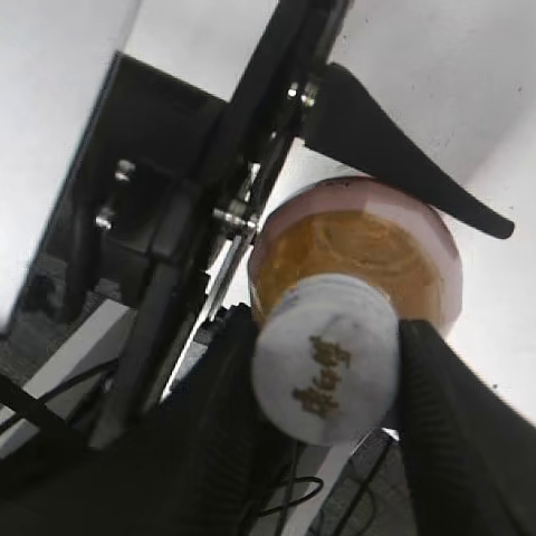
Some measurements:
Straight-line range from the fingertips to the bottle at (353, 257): 3 cm.
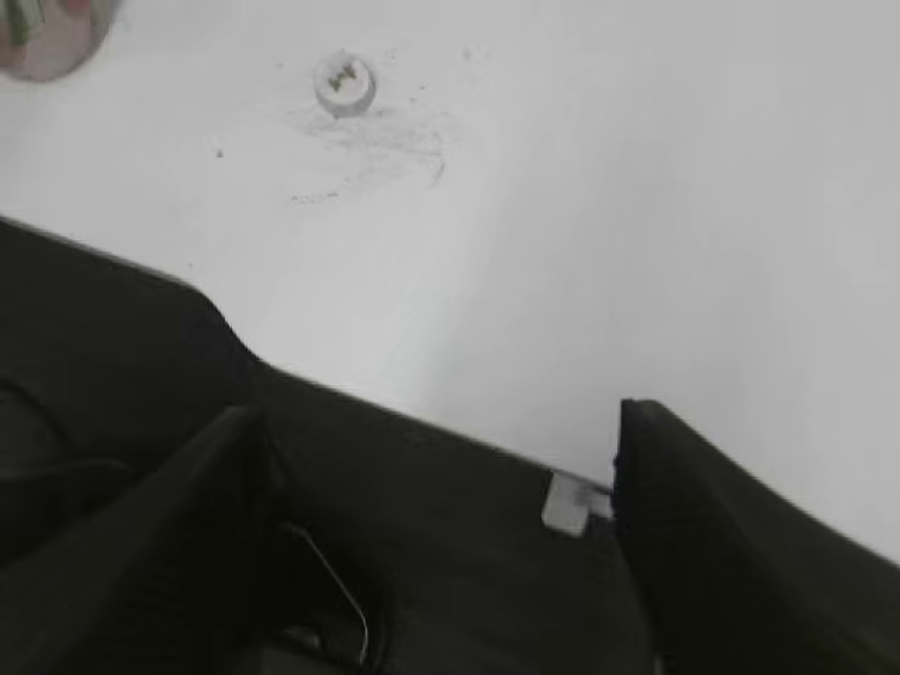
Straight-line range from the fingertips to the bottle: 33 cm.
